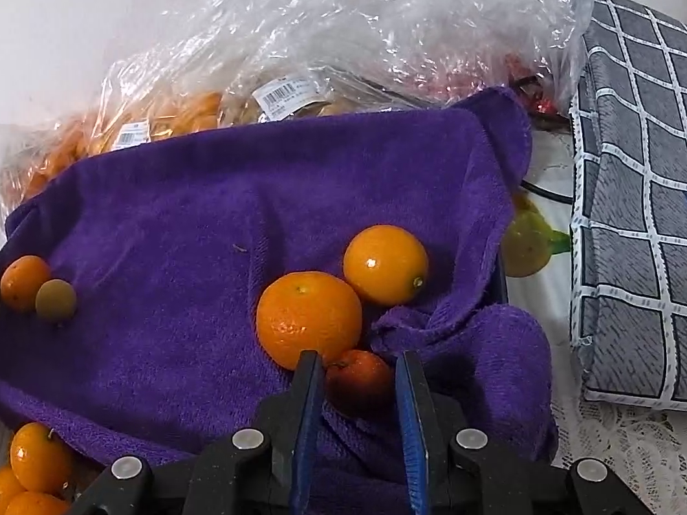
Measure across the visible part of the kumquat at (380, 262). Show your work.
Physical size: about 3.4 cm
Opposite edges: (351, 242), (420, 289)
Size in pixels = sqrt((420 - 351)^2 + (289 - 242)^2) = 83 px
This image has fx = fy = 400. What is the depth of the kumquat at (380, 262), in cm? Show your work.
Distance = focal length * physical size / size in pixels = 400 * 3.4 / 83 = 16.4 cm
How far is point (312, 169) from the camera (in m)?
0.243
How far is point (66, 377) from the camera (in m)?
0.165
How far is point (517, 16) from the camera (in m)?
0.197
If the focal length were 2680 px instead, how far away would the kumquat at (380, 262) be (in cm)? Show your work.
Distance = focal length * physical size / size in pixels = 2680 * 3.4 / 83 = 109.8 cm
